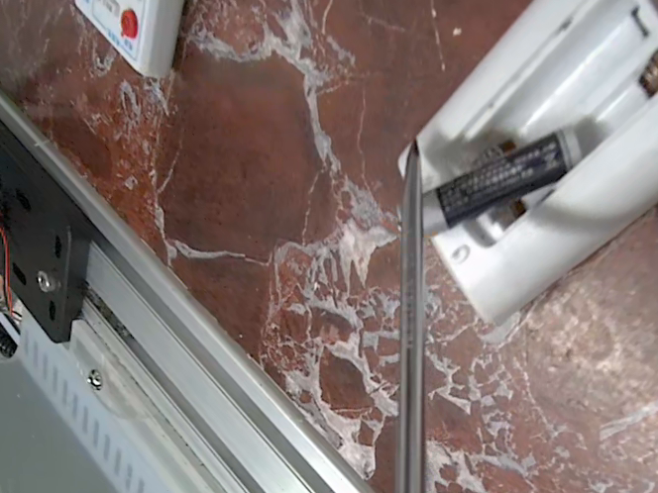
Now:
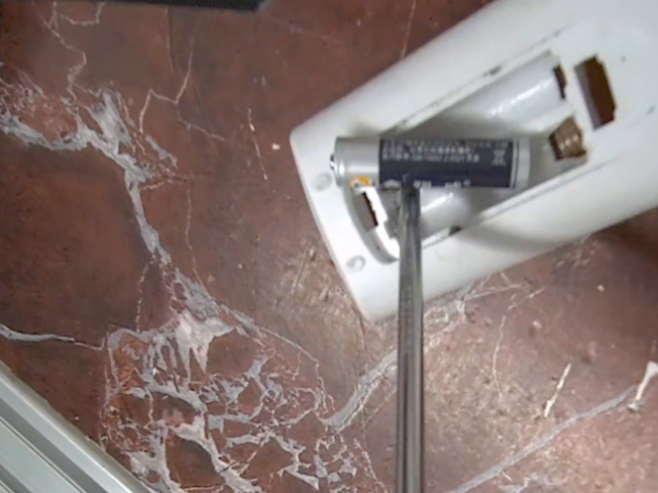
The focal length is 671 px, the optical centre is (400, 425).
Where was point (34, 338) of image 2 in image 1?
[209, 255]
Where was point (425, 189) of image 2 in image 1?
moved
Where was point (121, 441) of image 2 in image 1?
[279, 359]
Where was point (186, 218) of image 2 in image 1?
[359, 120]
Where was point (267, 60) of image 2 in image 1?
out of view
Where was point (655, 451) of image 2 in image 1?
out of view
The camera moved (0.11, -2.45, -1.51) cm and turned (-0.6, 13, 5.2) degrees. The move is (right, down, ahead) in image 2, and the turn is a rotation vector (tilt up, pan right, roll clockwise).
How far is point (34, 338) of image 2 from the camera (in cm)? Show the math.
Same point in image 1: (209, 255)
Lens distortion: small, but non-square pixels can throw off triangulation
Depth by eye: about 25.5 cm
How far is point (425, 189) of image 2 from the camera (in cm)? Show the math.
Same point in image 1: it moved, so can't triangulate
Depth by eye: about 14.9 cm
